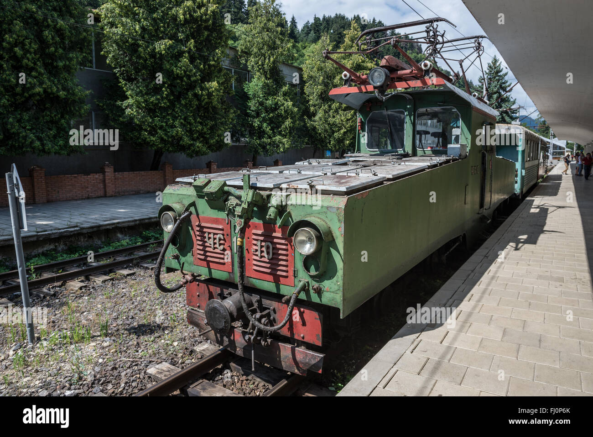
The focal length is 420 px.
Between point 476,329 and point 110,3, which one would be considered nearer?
point 476,329

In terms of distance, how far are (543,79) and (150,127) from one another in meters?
14.3

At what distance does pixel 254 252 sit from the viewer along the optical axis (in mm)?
4141

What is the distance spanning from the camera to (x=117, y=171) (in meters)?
20.3

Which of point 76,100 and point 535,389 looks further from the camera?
point 76,100

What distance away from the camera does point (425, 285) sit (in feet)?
23.1

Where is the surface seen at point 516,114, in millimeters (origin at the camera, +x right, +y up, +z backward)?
(25556, 12048, -49031)

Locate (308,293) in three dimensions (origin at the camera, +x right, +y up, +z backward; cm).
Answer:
(11, -68, -382)

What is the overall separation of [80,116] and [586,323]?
16.6 meters

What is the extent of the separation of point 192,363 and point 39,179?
13.7 m

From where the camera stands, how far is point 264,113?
23.7 m

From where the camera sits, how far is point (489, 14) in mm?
7074

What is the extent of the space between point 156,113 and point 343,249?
1597cm

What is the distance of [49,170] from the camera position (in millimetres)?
17703

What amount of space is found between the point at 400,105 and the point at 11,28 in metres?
12.8

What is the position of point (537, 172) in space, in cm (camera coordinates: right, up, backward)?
(1319, 250, -2306)

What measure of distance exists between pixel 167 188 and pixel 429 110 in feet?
14.5

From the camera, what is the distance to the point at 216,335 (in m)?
4.48

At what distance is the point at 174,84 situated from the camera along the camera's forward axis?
1775 cm

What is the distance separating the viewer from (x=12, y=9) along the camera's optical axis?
1295cm

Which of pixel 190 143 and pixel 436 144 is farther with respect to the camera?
pixel 190 143
